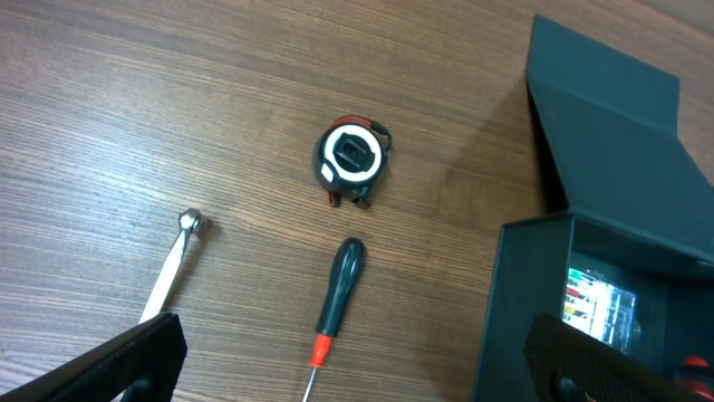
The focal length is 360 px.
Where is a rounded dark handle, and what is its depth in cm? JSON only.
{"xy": [348, 262], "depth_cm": 27.8}
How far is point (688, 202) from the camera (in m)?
0.326
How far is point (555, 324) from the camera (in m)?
0.084
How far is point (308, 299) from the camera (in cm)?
28.5
